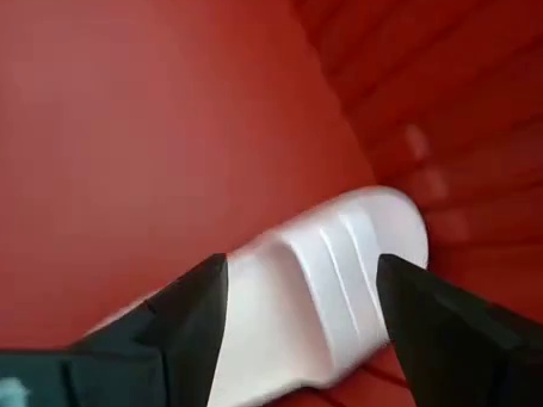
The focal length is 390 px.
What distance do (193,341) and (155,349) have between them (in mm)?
15

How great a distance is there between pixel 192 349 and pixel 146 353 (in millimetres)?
18

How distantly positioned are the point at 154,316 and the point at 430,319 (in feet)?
0.17

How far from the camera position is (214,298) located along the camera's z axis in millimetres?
85

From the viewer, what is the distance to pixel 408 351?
8.8cm

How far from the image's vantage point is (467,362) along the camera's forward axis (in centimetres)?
6.7

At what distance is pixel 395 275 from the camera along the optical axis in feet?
0.30

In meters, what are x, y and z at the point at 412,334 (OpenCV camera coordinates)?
(0.031, 0.029, 0.085)

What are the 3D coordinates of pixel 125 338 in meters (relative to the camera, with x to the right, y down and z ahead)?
(-0.023, 0.021, 0.060)

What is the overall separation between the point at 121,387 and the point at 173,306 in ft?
0.09

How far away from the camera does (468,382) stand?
67 mm

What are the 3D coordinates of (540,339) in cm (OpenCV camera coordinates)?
(4.2, 2.1, 6.1)

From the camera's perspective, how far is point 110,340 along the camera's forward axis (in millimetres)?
59

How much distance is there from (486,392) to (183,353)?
5.0 cm

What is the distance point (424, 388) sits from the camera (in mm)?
81

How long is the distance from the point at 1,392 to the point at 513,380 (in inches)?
2.53

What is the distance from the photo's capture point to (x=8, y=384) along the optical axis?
35 mm

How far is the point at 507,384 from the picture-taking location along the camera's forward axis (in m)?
0.06
